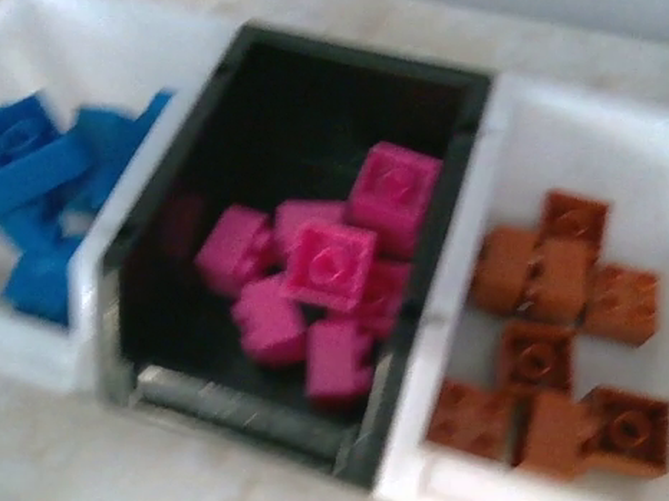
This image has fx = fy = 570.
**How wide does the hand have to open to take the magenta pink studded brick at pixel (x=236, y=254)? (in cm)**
3.0 cm, roughly.

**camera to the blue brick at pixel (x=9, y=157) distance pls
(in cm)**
Maybe 22.2 cm.

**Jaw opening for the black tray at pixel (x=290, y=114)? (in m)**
roughly 0.118 m

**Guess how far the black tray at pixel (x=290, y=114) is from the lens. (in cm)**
Estimated at 28.4 cm.

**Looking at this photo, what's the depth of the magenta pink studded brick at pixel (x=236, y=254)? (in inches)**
It's about 10.3 in away.

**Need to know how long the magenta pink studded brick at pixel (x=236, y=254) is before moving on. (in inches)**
It measures roughly 1.7 in.

